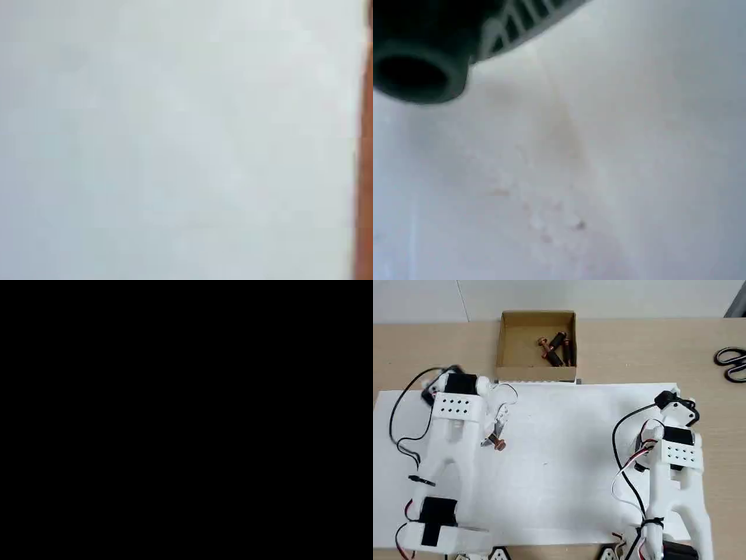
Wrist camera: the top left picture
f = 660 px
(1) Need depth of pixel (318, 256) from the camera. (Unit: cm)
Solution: 23.4 centimetres from the camera.
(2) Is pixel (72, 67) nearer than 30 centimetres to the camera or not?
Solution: Yep
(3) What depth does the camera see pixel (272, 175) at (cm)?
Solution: 21.9 centimetres, roughly.
